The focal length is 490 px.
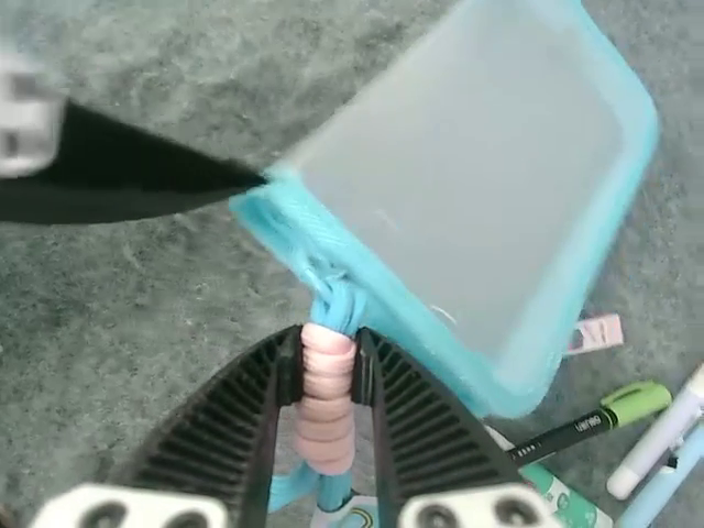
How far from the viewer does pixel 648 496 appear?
0.815 ft

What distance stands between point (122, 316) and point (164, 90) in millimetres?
109

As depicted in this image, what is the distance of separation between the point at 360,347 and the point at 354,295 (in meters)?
0.019

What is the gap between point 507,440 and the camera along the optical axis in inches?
10.09

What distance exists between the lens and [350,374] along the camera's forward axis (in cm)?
12.9

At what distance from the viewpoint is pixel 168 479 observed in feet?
0.259

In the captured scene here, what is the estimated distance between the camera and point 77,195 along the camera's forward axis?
0.098m

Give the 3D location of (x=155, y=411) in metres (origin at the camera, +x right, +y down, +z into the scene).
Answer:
(-0.096, 0.069, 0.232)

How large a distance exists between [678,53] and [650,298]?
14.5cm

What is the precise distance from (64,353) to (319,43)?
0.193 metres

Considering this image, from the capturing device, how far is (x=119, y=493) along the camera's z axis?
7.3 centimetres

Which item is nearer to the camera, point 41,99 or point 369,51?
point 41,99

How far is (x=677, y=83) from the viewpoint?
0.944ft

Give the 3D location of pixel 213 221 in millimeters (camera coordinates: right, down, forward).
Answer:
(-72, -21, 240)

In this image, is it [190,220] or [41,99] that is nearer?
[41,99]

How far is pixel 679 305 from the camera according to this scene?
28.0 cm

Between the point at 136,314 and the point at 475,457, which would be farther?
the point at 136,314
